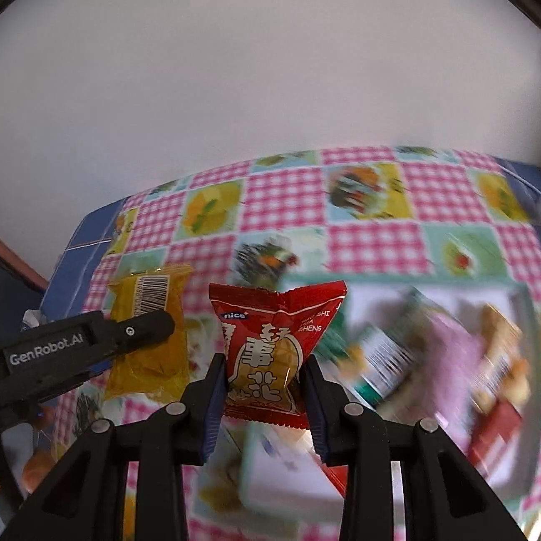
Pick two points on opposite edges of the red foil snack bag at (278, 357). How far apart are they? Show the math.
Physical span ~ 6.1 cm
Endpoints: (277, 292), (280, 424)
Apparent span = sqrt((280 - 277)**2 + (424 - 292)**2) = 132 px
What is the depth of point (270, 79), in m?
0.290
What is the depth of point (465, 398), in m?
0.126
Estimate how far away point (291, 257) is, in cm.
31.0
